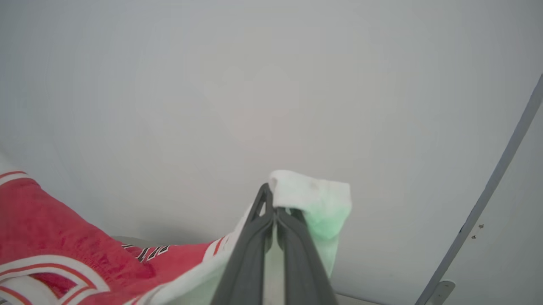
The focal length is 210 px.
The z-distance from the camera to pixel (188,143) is 0.523m.
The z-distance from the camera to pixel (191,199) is 0.600m.
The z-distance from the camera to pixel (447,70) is 0.325m.
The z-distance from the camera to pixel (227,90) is 0.439m.
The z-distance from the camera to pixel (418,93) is 0.352m.
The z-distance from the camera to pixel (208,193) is 0.580m.
